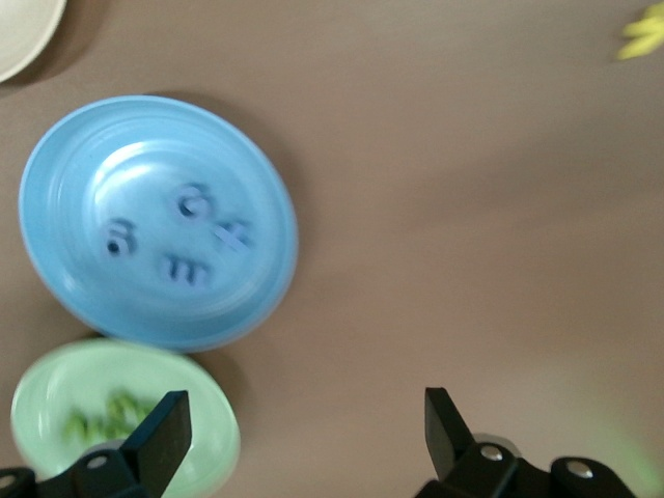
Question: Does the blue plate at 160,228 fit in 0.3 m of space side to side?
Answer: yep

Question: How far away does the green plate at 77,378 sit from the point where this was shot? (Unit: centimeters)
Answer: 36.0 cm

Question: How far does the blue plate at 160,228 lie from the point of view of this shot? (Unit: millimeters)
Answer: 319 mm

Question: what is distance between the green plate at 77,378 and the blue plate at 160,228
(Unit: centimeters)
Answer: 16.8 cm

